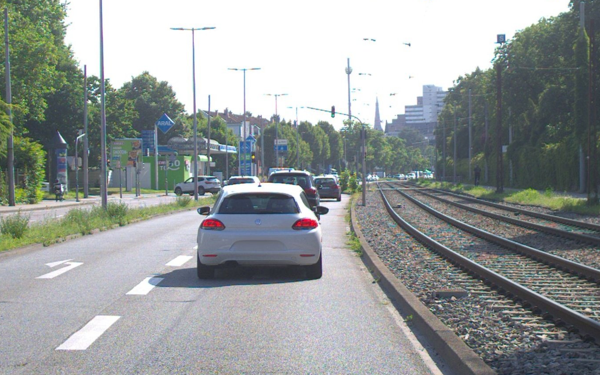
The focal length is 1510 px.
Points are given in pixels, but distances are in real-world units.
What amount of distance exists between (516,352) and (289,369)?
188 cm

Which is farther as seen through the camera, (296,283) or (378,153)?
(378,153)

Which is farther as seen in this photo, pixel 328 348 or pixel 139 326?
pixel 139 326

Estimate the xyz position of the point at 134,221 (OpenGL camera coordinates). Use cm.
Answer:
(-501, -101, -4565)

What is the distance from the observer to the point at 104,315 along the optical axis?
1665cm

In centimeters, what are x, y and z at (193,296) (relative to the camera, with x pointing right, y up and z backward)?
(-137, -139, -1940)

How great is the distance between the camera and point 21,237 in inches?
1179

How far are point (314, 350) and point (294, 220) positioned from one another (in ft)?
24.2

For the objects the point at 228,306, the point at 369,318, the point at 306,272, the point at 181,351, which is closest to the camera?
the point at 181,351

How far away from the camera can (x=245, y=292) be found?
66.2 ft

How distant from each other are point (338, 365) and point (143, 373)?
158 centimetres

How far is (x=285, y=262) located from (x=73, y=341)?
6.83 m

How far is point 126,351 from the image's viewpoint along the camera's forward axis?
1326cm

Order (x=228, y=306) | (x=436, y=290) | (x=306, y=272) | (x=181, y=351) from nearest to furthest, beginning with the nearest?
(x=181, y=351) → (x=228, y=306) → (x=436, y=290) → (x=306, y=272)

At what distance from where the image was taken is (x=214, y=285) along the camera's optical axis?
68.0 feet

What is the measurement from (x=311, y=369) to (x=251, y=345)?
1661 mm

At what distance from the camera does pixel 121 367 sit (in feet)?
39.8

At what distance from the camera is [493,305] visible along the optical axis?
54.0ft

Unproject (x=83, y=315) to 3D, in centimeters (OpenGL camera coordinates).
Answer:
(-237, -139, -1652)

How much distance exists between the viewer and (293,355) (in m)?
12.9

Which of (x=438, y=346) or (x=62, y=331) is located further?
(x=62, y=331)

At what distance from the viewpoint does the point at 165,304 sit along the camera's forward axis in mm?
18021

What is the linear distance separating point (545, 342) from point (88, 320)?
5272mm
